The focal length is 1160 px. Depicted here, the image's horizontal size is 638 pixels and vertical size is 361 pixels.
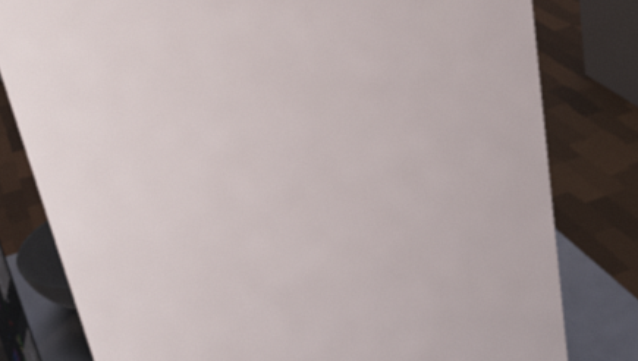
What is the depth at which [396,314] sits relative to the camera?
0.64 m

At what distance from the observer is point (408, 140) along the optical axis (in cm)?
58.4

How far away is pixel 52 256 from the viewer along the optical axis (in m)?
1.07

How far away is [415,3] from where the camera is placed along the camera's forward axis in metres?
0.55

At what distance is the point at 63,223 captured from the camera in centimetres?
61.7

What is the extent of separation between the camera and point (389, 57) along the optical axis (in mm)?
562

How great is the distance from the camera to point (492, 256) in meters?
0.62

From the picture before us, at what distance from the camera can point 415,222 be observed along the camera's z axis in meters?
0.61
